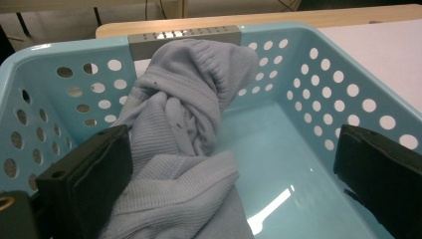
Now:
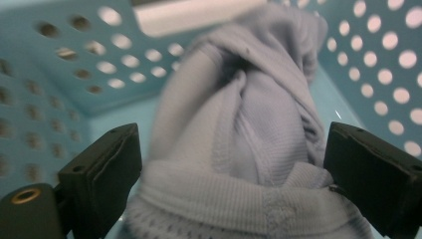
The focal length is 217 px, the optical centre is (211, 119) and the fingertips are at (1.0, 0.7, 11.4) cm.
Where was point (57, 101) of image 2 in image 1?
[58, 128]
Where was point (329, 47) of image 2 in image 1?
[296, 84]
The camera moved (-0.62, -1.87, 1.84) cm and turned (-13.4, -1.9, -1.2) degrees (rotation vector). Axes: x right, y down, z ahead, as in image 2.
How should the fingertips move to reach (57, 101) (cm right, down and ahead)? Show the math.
Match in image 1: (58, 128)
Lens distortion: small
Corrected for the turn = (58, 128) rotated by (13.4, 1.9, 1.2) degrees = (66, 74)
Parallax in y = 74 - 101 = -27 px
Pixels from centre = 74 - 119 = -45 px
Depth = (focal length · move down - pixels from centre · move ahead) / parallax = (217 · (-1.87) - (-45) · 1.84) / (-27) = (-405.79 - (-82.8)) / (-27) = -322.99 / (-27) = 12.0 cm
Right of the camera = (x - centre x) · depth / focal length = (57 - 211) · 12.0 / 217 = -8.5 cm
Down from the camera = (y - centre y) · depth / focal length = (101 - 119) · 12.0 / 217 = -1.0 cm
Offset = (right, down, depth) - fingertips = (-8.5, -1.0, 12.0) - (1.0, 0.7, 11.4) = (-9.5, -1.7, 0.6) cm
Between the fingers? no
